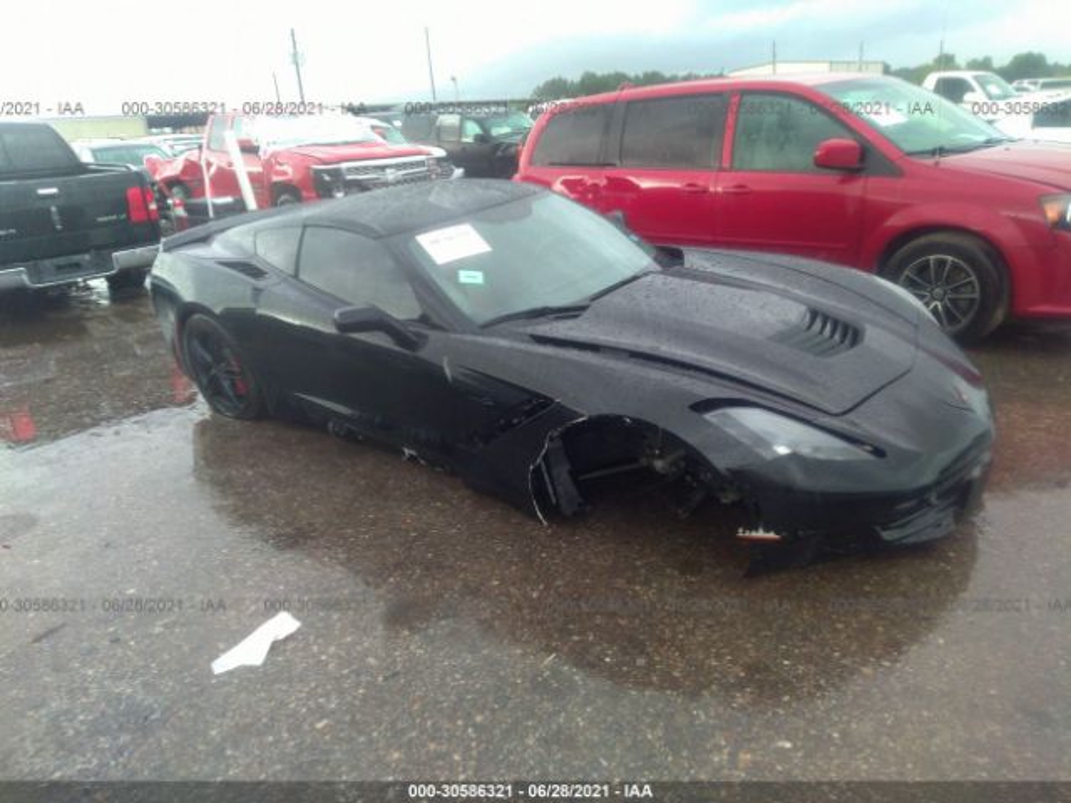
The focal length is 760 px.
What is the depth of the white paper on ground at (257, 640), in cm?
255.3
